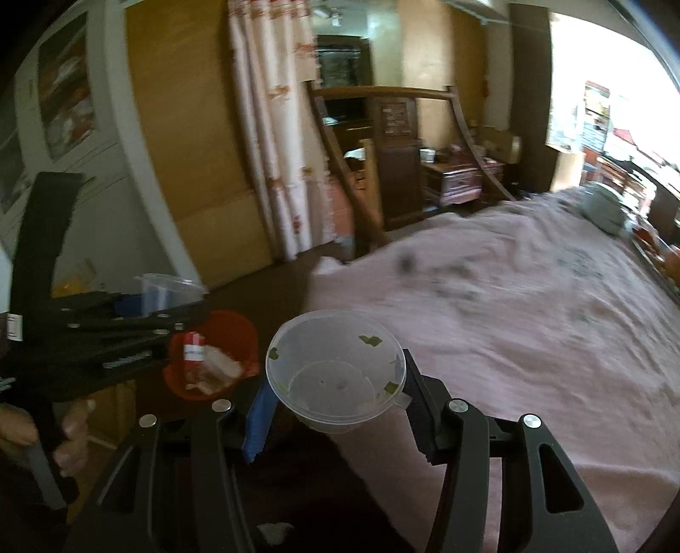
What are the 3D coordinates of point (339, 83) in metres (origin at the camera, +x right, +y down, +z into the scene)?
(-0.028, -2.893, 2.828)

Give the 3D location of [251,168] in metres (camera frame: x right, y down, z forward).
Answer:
(-0.499, -0.672, 1.281)

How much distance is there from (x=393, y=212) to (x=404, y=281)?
2.058 ft

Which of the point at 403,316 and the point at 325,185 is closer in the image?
the point at 403,316

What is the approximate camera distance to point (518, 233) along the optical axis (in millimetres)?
285

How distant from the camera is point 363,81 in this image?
290.8 cm

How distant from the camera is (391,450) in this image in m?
0.15

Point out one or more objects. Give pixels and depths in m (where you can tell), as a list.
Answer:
- open clear plastic cup (335,374)
- pink cloth (510,319): 0.214 m
- bin (229,340): 0.527 m

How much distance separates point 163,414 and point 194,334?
71.3cm

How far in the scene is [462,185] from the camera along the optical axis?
157.3 cm

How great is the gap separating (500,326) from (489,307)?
23 millimetres

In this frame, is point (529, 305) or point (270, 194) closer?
point (529, 305)

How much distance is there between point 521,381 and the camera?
16.9 cm

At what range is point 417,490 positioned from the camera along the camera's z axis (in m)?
0.13

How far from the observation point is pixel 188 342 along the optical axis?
462 millimetres

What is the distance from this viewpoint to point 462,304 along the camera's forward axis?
0.23 meters

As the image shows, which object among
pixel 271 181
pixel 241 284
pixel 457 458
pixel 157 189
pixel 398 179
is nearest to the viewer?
pixel 457 458

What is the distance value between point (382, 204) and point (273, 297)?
0.87m
